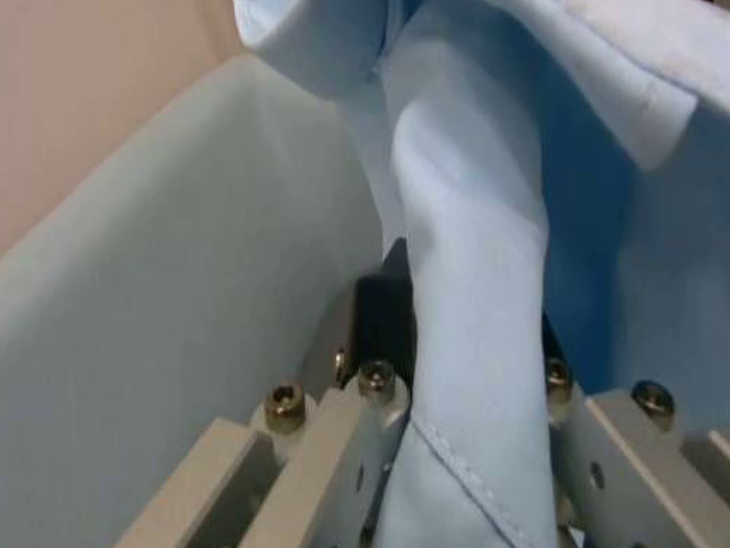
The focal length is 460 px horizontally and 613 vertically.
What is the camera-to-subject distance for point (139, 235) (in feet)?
2.116

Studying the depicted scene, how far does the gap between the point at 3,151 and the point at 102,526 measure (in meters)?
0.364

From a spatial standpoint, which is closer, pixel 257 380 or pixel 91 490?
pixel 91 490

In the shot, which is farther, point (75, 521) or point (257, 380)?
point (257, 380)

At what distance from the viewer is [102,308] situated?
59.5cm

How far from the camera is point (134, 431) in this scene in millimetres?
612

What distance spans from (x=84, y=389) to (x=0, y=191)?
0.686 feet

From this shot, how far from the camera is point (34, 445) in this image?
0.513 metres

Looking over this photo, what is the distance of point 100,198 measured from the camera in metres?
0.649

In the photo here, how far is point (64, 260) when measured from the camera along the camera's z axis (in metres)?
0.584

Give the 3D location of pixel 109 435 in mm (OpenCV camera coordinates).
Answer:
(-317, 151, 582)

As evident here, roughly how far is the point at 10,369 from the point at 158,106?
0.394 meters

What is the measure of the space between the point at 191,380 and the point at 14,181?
291 millimetres

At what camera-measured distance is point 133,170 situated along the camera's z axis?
691 mm

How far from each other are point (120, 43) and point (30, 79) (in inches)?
5.97

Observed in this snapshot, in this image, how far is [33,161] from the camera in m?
0.610

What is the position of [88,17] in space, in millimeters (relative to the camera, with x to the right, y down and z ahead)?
(-404, -281, 687)

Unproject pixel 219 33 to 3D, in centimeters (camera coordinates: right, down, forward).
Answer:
(-28.7, -35.7, 91.9)

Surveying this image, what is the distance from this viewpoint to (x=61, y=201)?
63.8 cm

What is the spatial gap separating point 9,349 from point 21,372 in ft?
0.072
